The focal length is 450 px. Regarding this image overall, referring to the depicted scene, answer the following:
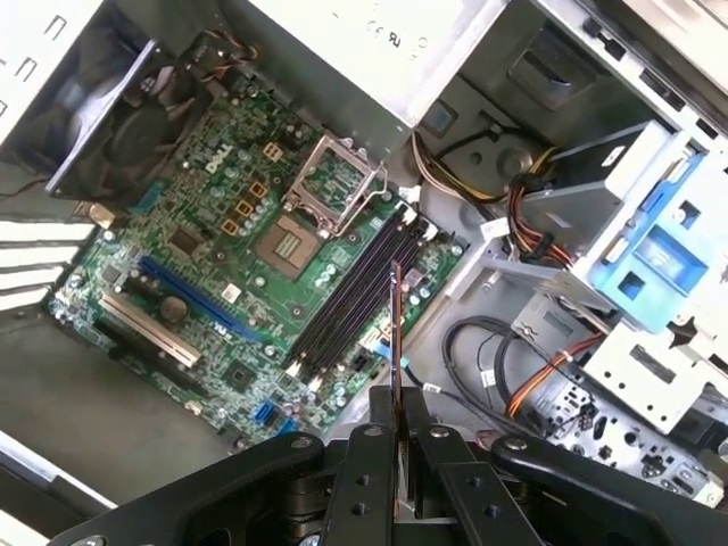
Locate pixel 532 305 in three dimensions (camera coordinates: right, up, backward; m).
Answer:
(0.124, -0.020, -0.330)

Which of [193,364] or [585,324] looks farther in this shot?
[193,364]

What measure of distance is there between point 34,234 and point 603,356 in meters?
0.346

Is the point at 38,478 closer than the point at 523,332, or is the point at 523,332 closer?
the point at 38,478

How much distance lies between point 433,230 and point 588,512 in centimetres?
27.2

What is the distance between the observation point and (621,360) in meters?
0.231

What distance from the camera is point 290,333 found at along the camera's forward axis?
367mm

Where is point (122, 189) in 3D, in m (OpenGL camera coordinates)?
(-0.150, 0.055, -0.275)

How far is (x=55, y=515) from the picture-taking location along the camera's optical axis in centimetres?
21.0

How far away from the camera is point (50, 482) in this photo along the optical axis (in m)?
0.212

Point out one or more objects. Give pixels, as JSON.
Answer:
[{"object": "ram", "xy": [397, 330]}]

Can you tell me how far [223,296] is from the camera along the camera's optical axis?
1.183 ft

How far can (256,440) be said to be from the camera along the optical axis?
14.78 inches

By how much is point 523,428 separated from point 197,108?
33.3 cm

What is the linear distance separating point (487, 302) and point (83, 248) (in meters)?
0.332

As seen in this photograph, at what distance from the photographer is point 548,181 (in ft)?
0.998

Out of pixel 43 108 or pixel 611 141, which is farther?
pixel 611 141

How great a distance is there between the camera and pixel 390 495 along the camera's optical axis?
0.280 feet
